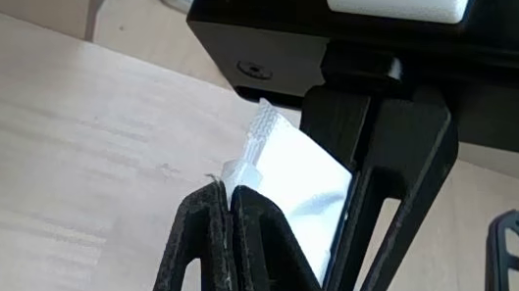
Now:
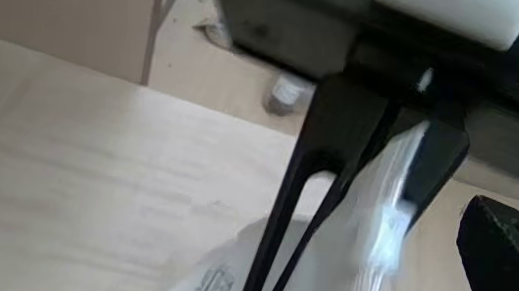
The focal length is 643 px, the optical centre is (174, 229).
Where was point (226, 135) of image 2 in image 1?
[174, 94]
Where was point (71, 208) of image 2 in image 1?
[9, 171]
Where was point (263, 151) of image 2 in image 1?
[214, 111]
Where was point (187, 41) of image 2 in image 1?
[140, 2]
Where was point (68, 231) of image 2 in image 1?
[5, 196]
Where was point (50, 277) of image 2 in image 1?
out of view
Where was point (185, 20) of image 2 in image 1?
out of view
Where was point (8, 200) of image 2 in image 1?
out of view
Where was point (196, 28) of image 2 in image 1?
out of view
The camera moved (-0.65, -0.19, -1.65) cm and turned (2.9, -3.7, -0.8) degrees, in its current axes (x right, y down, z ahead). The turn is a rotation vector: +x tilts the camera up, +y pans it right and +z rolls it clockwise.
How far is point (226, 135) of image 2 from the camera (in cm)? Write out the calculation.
Match in image 1: (174, 94)
Lens distortion: small
Without the rotation = (174, 94) rotated by (-2.9, 3.7, 0.8) degrees = (217, 128)
Disparity in x = 217 - 226 = -9 px, too small to triangulate
Depth ~ 39.4 cm
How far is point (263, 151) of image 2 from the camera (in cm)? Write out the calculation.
Match in image 1: (214, 111)
Lens distortion: small
Without the rotation = (214, 111) rotated by (-2.9, 3.7, 0.8) degrees = (257, 145)
Disparity in x = 257 - 263 = -6 px, too small to triangulate
Depth ~ 39.1 cm
